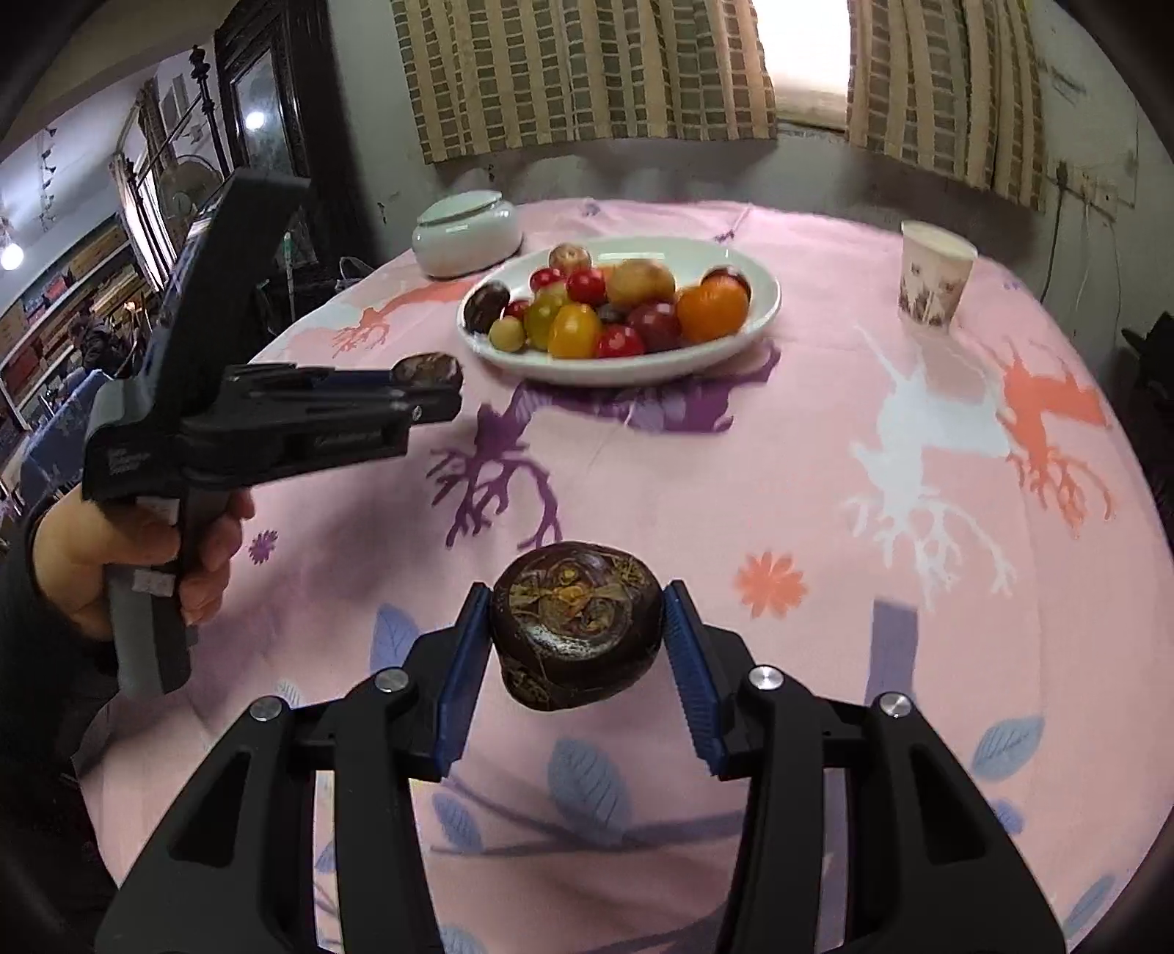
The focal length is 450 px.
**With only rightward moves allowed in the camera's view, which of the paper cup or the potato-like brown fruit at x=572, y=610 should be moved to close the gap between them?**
The potato-like brown fruit

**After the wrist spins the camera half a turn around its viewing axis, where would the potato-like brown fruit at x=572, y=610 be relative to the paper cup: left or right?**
Right

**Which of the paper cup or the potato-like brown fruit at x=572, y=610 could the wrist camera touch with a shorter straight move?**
The potato-like brown fruit

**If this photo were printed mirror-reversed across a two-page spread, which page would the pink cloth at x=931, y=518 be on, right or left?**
Left

